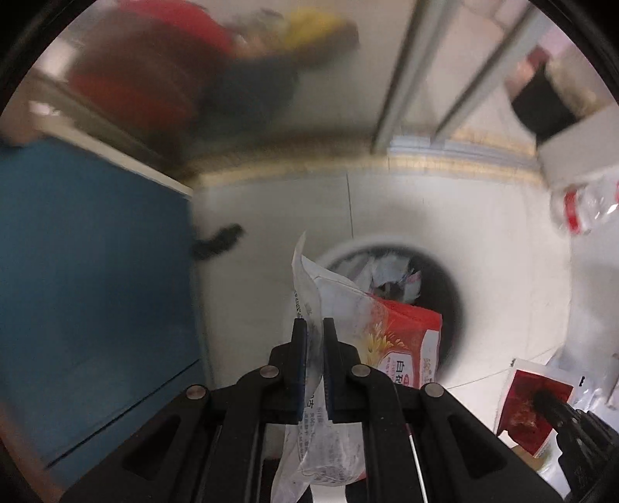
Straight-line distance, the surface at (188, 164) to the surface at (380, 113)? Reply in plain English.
Just about 0.503 m.
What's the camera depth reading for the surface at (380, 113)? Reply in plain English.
About 0.374 m.
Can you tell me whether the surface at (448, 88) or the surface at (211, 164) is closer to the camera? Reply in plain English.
Should be the surface at (448, 88).
